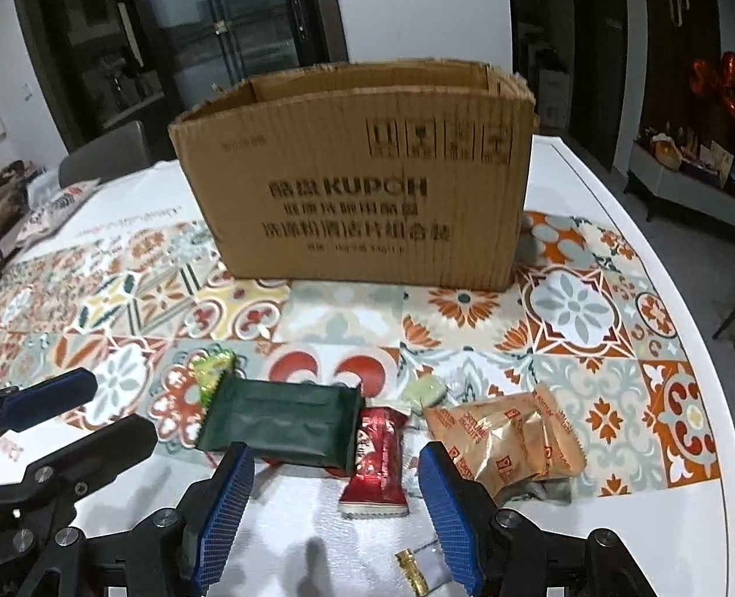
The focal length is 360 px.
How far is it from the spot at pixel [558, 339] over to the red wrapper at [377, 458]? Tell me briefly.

Around 6.1 inches.

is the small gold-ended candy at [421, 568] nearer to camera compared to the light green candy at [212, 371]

yes

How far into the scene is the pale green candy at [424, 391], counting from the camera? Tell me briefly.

The camera is 7.9 inches from the pale green candy at [424, 391].

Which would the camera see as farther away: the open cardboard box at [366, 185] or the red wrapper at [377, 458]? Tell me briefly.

The open cardboard box, I'd say.

